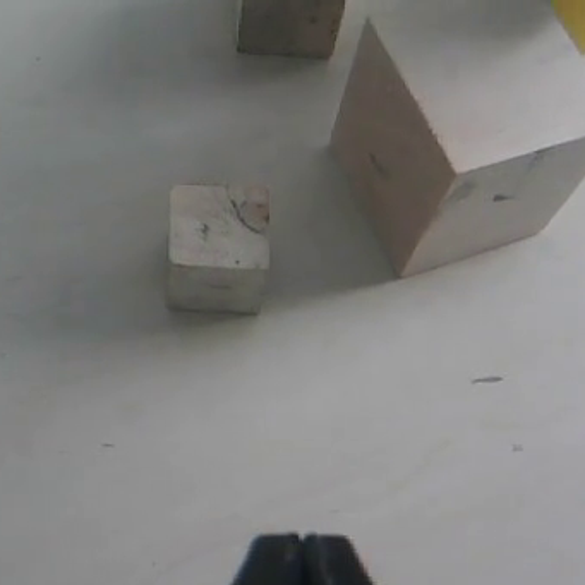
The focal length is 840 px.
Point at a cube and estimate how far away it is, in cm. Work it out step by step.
Pixel: (218, 222)
Edges: (217, 310), (222, 185)
Span in pixels = √((222 − 217)² + (310 − 185)²) = 125 px
True span ≈ 5.2 cm
Depth = focal length × true span ÷ span in pixels = 840 × 5.2 ÷ 125 = 34.9 cm
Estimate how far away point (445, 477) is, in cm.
35.0
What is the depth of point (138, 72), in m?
0.409
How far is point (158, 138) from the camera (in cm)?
39.6
